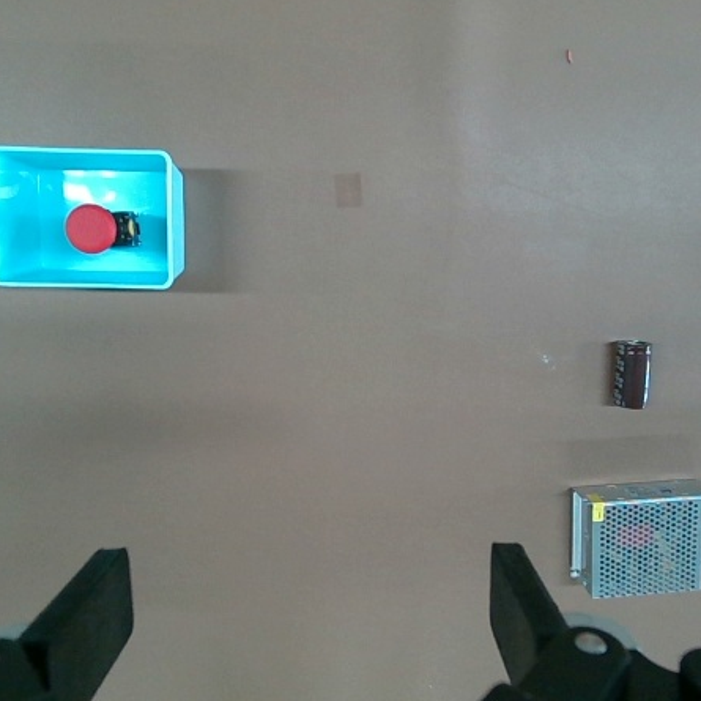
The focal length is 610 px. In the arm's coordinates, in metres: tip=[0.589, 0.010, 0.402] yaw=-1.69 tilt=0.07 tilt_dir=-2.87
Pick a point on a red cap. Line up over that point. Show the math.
Red cap: pixel (90, 227)
Going straight down, the gripper lands at: (329, 327)
Offset right in the picture ~ -0.185 m
Offset up in the picture ~ 0.096 m
Picture right, in the arm's axes = (cos(yaw), sin(yaw)) = (cos(-1.69), sin(-1.69)) = (-0.119, -0.993)
Picture up, in the arm's axes = (-sin(yaw), cos(yaw)) = (0.993, -0.119)
Move = offset right * picture right + offset up * picture up = -0.185 * (-0.119, -0.993) + 0.096 * (0.993, -0.119) = (0.117, 0.172) m
New position = tip + move = (0.589, 0.010) + (0.117, 0.172) = (0.706, 0.182) m
Distance to move = sqrt(0.117**2 + 0.172**2) = 0.208 m
Already lined up (within 0.02 m)? 0.208 >= 0.02, so no
